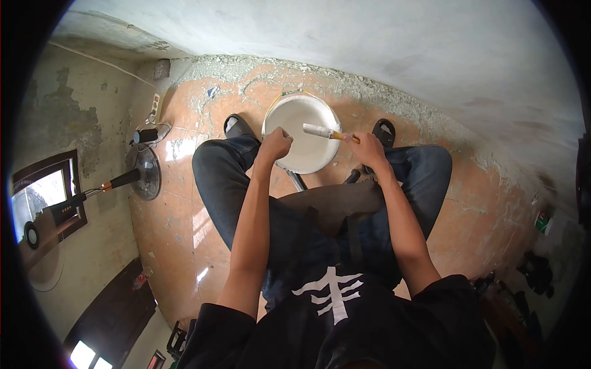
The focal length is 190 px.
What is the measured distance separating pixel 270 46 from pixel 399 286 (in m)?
0.97

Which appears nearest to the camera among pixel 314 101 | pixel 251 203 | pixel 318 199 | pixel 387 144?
pixel 251 203

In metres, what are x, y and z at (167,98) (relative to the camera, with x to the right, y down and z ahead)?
(-0.790, -0.486, 0.817)

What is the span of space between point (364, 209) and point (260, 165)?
0.27 meters

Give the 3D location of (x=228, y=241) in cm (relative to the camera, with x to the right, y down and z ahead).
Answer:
(-16.9, 13.7, 39.1)

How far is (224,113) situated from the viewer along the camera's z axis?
841 mm

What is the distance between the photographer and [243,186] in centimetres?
38.5

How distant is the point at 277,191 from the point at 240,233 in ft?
2.03

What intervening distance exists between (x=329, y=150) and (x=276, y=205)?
1.187 feet

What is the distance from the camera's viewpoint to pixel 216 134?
877 millimetres

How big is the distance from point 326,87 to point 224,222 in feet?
2.42

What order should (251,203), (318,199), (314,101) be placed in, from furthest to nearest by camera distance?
1. (314,101)
2. (318,199)
3. (251,203)

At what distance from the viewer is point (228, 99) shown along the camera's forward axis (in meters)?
0.83

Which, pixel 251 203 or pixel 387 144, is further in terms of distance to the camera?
pixel 387 144

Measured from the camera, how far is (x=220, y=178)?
1.202 feet

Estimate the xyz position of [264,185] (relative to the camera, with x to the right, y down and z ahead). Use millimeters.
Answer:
(-76, 9, 374)

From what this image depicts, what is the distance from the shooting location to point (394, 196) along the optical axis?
379mm

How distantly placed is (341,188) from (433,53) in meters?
0.48

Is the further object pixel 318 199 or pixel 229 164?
pixel 318 199

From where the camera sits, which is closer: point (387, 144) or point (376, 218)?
point (376, 218)

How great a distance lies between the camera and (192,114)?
2.778 ft

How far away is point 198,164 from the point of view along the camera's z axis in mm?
365

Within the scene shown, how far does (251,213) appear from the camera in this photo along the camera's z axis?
1.146 ft
